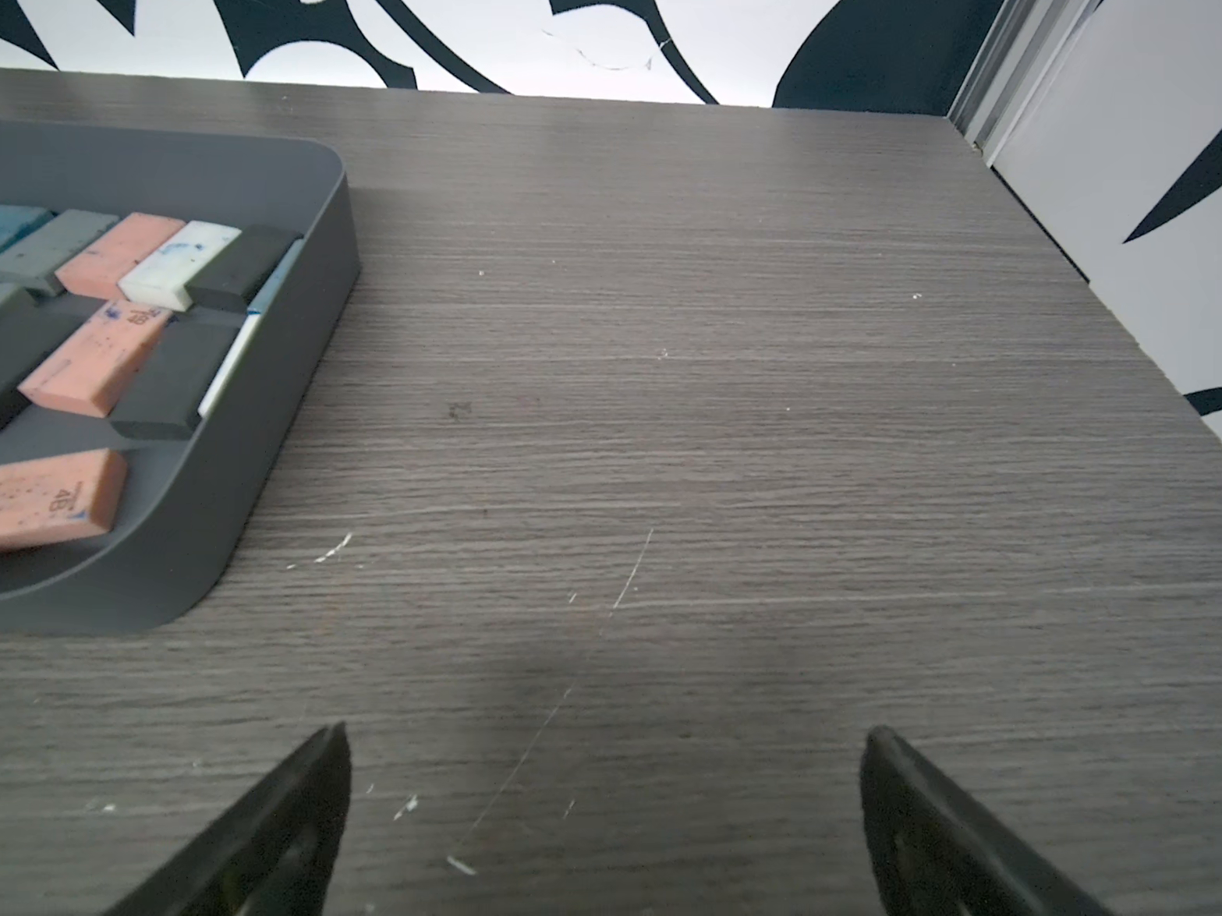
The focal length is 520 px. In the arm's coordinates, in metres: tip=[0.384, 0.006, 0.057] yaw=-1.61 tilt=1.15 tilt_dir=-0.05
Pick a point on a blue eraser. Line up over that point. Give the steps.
Blue eraser: at (4, 219)
Where the gripper would land: (614, 795)
Error right in the image: about -0.270 m
Error up in the image: about 0.196 m
Image right, in the arm's axes = (cos(yaw), sin(yaw)) = (cos(-1.61), sin(-1.61)) = (-0.039, -0.999)
Image up, in the arm's axes = (-sin(yaw), cos(yaw)) = (0.999, -0.039)
Move = error right * image right + error up * image up = -0.270 * (-0.039, -0.999) + 0.196 * (0.999, -0.039) = (0.206, 0.262) m
Target = tip + move = (0.384, 0.006) + (0.206, 0.262) = (0.590, 0.268) m
Length of the move = sqrt(0.206^2 + 0.262^2) = 0.333 m
Already lined up (within 0.02 m)? 0.333 >= 0.02, so no
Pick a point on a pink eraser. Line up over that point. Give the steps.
Pink eraser: at (45, 501)
Where the gripper would land: (614, 795)
Error right in the image: about -0.169 m
Error up in the image: about 0.064 m
Image right, in the arm's axes = (cos(yaw), sin(yaw)) = (cos(-1.61), sin(-1.61)) = (-0.039, -0.999)
Image up, in the arm's axes = (-sin(yaw), cos(yaw)) = (0.999, -0.039)
Move = error right * image right + error up * image up = -0.169 * (-0.039, -0.999) + 0.064 * (0.999, -0.039) = (0.071, 0.166) m
Target = tip + move = (0.384, 0.006) + (0.071, 0.166) = (0.455, 0.172) m
Length of the move = sqrt(0.071^2 + 0.166^2) = 0.181 m
Already lined up (within 0.02 m)? 0.181 >= 0.02, so no
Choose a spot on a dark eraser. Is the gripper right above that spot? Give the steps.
Dark eraser: at (222, 287)
Where the gripper would land: (614, 795)
Error right in the image: about -0.158 m
Error up in the image: about 0.158 m
Image right, in the arm's axes = (cos(yaw), sin(yaw)) = (cos(-1.61), sin(-1.61)) = (-0.039, -0.999)
Image up, in the arm's axes = (-sin(yaw), cos(yaw)) = (0.999, -0.039)
Move = error right * image right + error up * image up = -0.158 * (-0.039, -0.999) + 0.158 * (0.999, -0.039) = (0.164, 0.152) m
Target = tip + move = (0.384, 0.006) + (0.164, 0.152) = (0.548, 0.158) m
Length of the move = sqrt(0.164^2 + 0.152^2) = 0.224 m
Lined up (within 0.02 m)? 0.224 >= 0.02, so no
